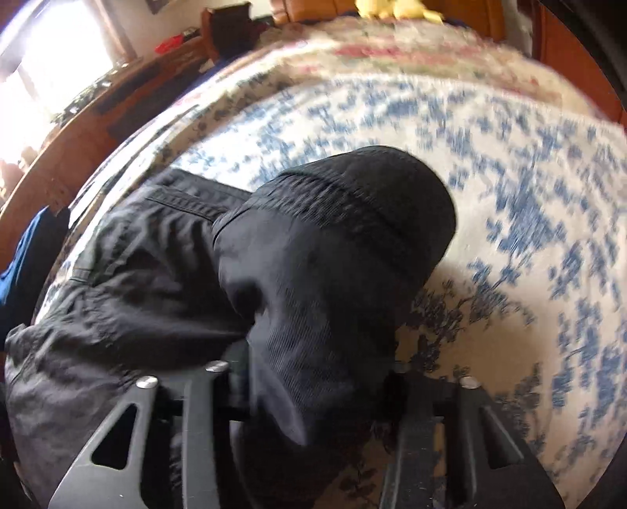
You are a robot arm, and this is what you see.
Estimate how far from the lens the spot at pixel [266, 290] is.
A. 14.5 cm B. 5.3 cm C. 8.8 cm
C
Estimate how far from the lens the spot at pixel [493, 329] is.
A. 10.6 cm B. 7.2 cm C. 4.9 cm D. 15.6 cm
A
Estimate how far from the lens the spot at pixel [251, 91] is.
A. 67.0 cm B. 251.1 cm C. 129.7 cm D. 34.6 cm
D
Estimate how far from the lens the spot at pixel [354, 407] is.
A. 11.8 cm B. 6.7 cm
B
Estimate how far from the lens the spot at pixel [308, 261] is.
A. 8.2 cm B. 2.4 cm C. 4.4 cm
A
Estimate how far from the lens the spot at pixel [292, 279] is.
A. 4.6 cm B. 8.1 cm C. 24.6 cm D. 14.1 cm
B
